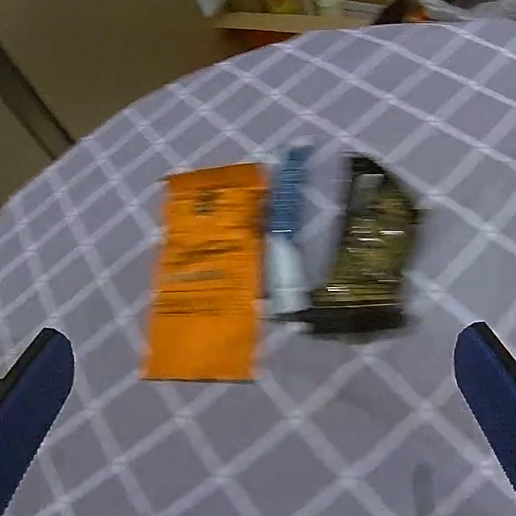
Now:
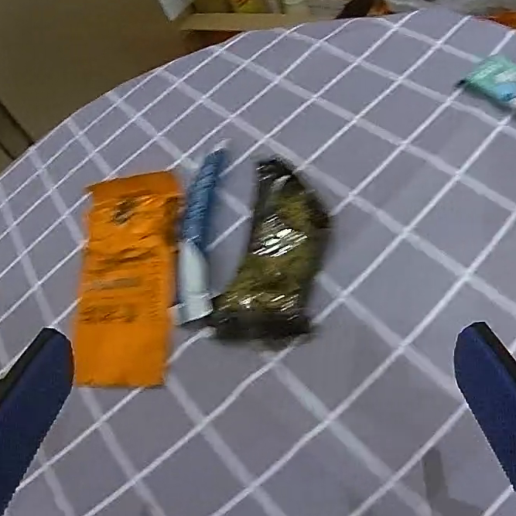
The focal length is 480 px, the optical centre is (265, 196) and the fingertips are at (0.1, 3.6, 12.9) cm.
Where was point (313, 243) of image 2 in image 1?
[407, 239]
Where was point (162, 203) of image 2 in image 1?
[246, 195]
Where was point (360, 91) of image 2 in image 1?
[435, 94]
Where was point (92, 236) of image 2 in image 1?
[171, 227]
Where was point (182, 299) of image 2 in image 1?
[271, 293]
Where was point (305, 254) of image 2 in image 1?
[400, 249]
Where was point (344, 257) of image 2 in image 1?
[436, 253]
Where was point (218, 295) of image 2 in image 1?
[315, 288]
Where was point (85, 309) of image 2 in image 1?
[164, 302]
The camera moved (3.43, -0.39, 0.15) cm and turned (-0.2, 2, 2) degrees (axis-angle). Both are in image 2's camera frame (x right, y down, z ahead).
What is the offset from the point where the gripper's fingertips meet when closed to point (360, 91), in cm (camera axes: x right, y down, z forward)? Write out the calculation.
In image 1: (435, 94)
Lens distortion: too large to triangulate
Depth by eye ≈ 26.2 cm
Right of the camera ≈ 5.4 cm
Down from the camera ≈ -5.9 cm
From the fingertips = (right, down, depth) - fingertips = (5.4, -5.9, 26.2) - (0.1, 3.6, 12.9) = (5.3, -9.5, 13.3) cm
Is that point where the fingertips would close? no
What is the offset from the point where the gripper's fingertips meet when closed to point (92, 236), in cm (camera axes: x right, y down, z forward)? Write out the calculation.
In image 1: (171, 227)
Lens distortion: too large to triangulate
Depth by eye ≈ 23.8 cm
Right of the camera ≈ -9.0 cm
Down from the camera ≈ 2.1 cm
From the fingertips = (right, down, depth) - fingertips = (-9.0, 2.1, 23.8) - (0.1, 3.6, 12.9) = (-9.1, -1.5, 10.9) cm
Is that point where the fingertips would close? no
